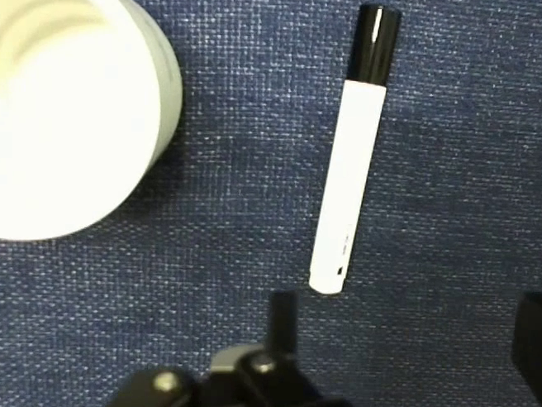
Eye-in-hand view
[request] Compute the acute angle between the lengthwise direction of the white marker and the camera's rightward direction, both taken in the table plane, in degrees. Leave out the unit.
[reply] 81
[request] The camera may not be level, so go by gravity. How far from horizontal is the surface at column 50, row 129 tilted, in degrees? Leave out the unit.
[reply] 2
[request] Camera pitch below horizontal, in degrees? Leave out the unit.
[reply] 76
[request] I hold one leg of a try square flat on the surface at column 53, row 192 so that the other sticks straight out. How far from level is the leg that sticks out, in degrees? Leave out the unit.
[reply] 21
